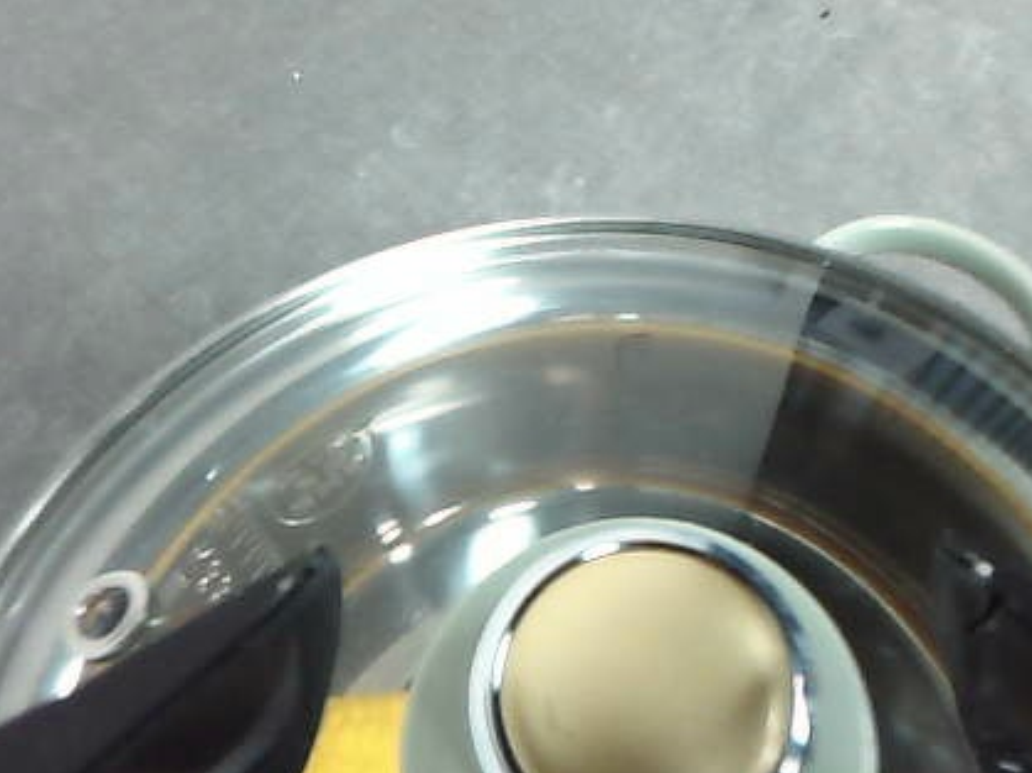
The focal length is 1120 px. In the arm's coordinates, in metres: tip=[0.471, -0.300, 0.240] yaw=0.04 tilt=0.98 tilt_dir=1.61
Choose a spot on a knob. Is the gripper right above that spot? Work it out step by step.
Knob: pixel (645, 682)
Spot straight below the gripper: (638, 649)
Offset right in the picture ≈ 0.001 m
Offset up in the picture ≈ -0.005 m
Picture right, in the arm's axes = (cos(yaw), sin(yaw)) = (cos(0.04), sin(0.04)) = (0.999, 0.040)
Picture up, in the arm's axes = (-sin(yaw), cos(yaw)) = (-0.040, 0.999)
Move = offset right × picture right + offset up × picture up = 0.001 × (0.999, 0.040) + (-0.005) × (-0.040, 0.999) = (0.001, -0.005) m
Goal = tip + move = (0.471, -0.300) + (0.001, -0.005) = (0.472, -0.305) m
Distance to move = √(0.001² + (-0.005)²) = 0.005 m
Lined up (within 0.02 m)? 0.005 < 0.02, so yes
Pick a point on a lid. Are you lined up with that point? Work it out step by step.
Lid: pixel (571, 354)
Spot straight below the gripper: (638, 649)
Offset right in the picture ≈ -0.015 m
Offset up in the picture ≈ 0.096 m
Picture right, in the arm's axes = (cos(yaw), sin(yaw)) = (cos(0.04), sin(0.04)) = (0.999, 0.040)
Picture up, in the arm's axes = (-sin(yaw), cos(yaw)) = (-0.040, 0.999)
Move = offset right × picture right + offset up × picture up = -0.015 × (0.999, 0.040) + 0.096 × (-0.040, 0.999) = (-0.019, 0.095) m
Goal = tip + move = (0.471, -0.300) + (-0.019, 0.095) = (0.452, -0.205) m
Distance to move = √((-0.019)² + 0.095²) = 0.097 m
Lined up (within 0.02 m)? 0.097 ≥ 0.02, so no
